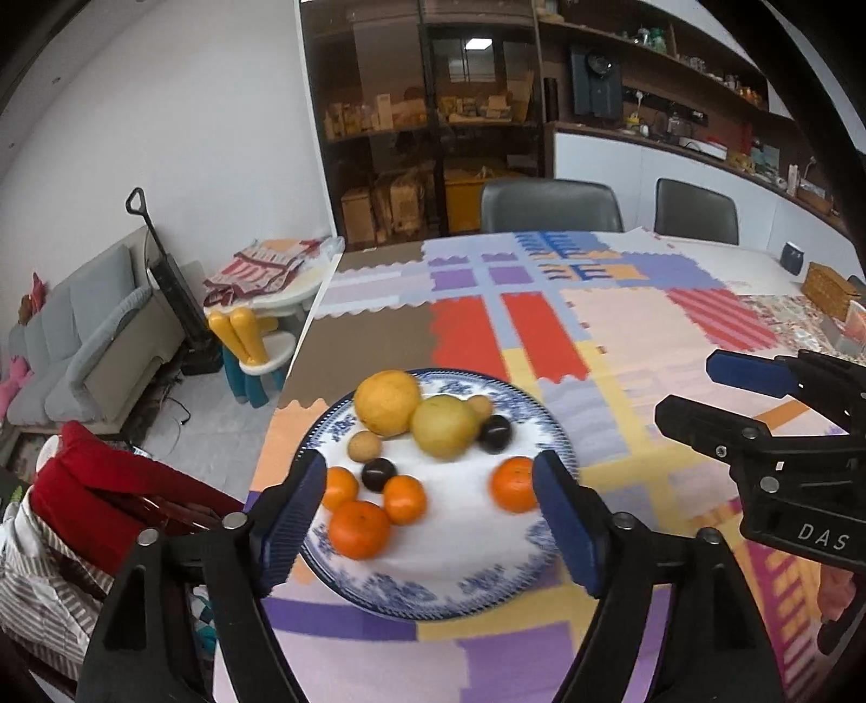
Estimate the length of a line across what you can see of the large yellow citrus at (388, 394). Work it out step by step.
Physical span ≈ 5.1 cm
Opposite edges: (373, 432), (398, 370)
Span in the image = sqrt((398 - 373)^2 + (432 - 370)^2) = 67 px
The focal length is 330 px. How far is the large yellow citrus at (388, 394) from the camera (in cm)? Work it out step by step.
Distance from the camera = focal length * physical span / span in the image = 330 * 5.1 / 67 = 25.1 cm
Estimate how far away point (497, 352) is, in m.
0.34
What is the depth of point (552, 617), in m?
0.15
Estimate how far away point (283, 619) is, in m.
0.16
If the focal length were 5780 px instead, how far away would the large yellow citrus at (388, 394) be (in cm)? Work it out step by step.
Distance from the camera = focal length * physical span / span in the image = 5780 * 5.1 / 67 = 440.0 cm
